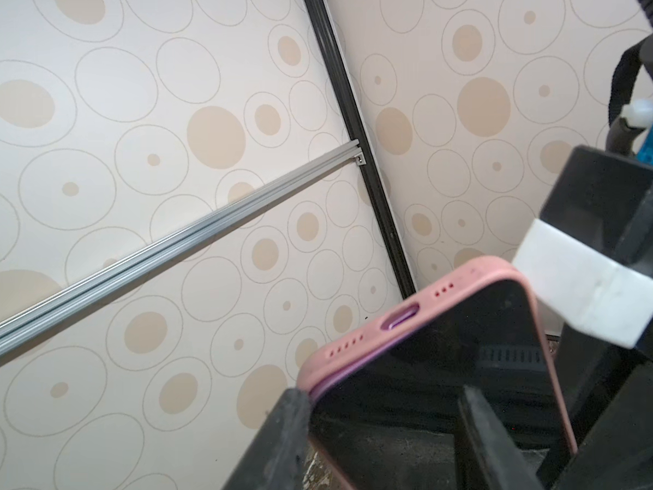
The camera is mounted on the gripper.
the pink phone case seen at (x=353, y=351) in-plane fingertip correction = 0.6 cm left and 0.8 cm up
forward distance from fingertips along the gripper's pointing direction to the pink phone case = 1.0 cm
